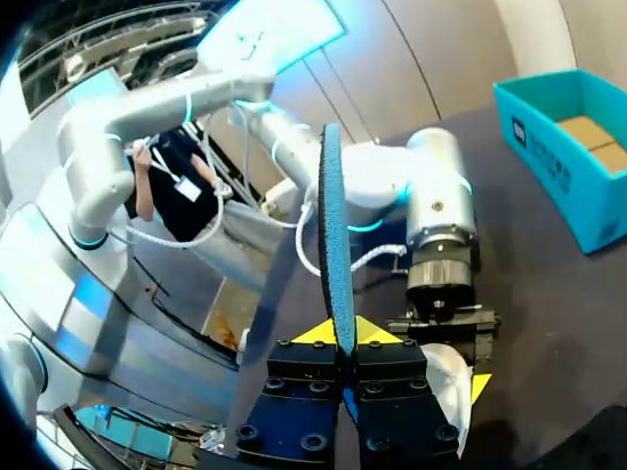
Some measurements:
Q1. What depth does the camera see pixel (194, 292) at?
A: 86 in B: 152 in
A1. A

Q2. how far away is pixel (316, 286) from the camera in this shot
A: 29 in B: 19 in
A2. B

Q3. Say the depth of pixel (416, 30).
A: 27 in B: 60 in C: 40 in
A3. C

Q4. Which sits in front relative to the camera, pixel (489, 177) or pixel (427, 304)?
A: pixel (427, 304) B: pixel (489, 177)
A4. A

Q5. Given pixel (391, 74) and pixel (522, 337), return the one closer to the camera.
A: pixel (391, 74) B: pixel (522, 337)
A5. B

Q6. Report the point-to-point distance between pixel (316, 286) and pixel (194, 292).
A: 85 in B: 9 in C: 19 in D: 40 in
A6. A

